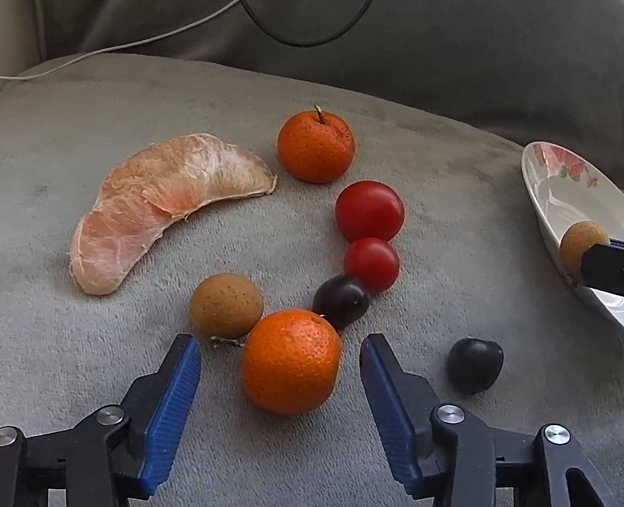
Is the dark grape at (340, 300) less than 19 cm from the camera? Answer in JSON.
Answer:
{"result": true}
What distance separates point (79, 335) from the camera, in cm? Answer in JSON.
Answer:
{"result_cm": 11.7}
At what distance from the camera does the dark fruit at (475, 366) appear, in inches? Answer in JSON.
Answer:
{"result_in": 5.4}
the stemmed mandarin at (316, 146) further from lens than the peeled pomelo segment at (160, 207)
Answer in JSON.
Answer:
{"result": true}
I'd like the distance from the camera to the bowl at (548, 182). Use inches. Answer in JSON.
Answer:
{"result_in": 9.5}
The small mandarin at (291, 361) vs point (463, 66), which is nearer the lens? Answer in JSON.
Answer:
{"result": "small mandarin at (291, 361)"}
